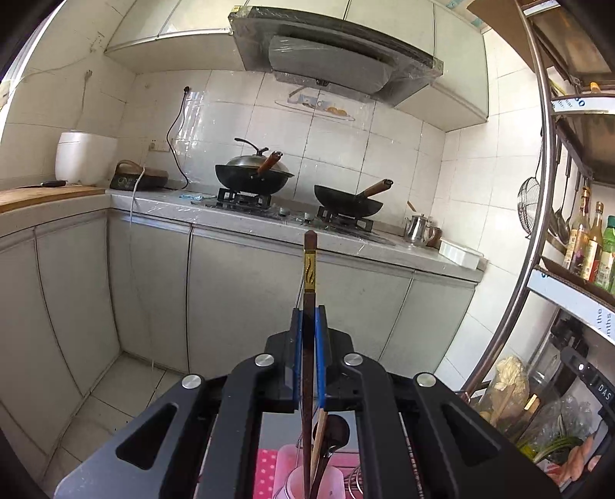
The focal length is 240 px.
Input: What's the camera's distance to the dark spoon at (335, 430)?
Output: 165 mm
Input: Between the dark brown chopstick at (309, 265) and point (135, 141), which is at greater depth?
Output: point (135, 141)
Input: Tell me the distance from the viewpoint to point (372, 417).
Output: 51 mm
